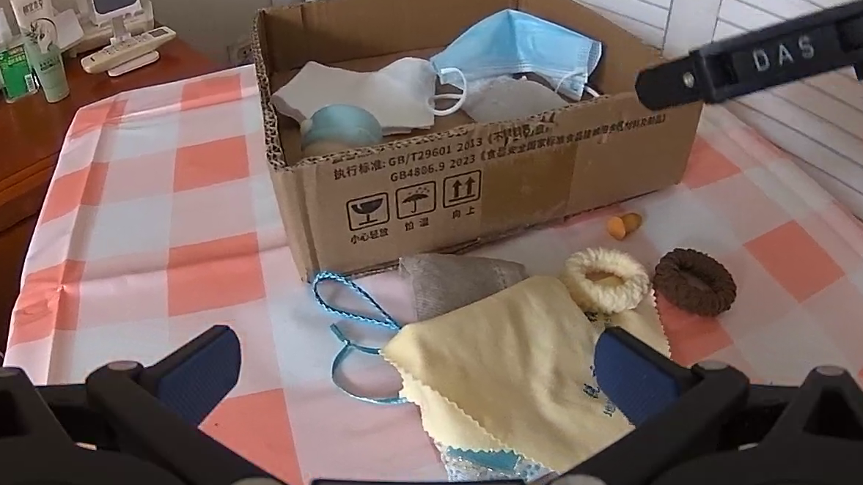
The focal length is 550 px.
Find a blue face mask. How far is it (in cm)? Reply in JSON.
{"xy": [511, 42], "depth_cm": 41.5}
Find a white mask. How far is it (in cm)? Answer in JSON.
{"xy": [397, 94], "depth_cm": 38.5}
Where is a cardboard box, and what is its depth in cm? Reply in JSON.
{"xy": [458, 184], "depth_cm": 27.0}
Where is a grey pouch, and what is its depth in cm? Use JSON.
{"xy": [446, 283], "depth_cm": 24.5}
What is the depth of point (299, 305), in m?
0.274
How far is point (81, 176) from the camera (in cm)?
35.8
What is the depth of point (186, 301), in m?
0.272
